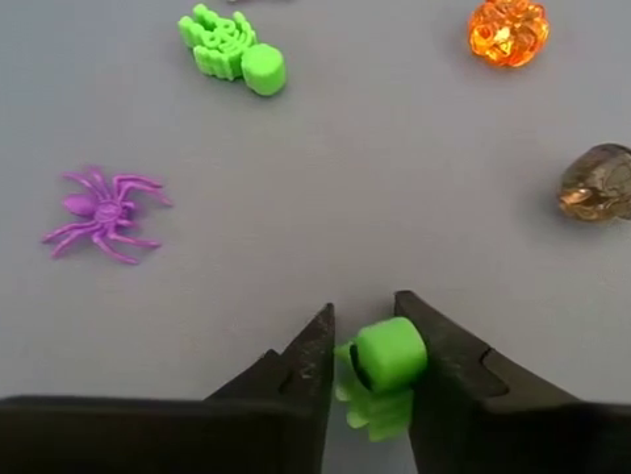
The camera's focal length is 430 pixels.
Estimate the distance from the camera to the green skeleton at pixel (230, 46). 10.9 cm
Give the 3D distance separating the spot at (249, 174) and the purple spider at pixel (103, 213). 3.6 cm
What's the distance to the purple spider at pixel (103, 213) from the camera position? 10.0 cm
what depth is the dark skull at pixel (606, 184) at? 10.1 cm
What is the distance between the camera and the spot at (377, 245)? 9.7 cm
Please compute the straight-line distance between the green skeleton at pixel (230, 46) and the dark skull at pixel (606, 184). 9.8 cm
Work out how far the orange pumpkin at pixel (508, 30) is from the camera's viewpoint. 11.2 cm
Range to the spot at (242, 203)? 10.3 cm
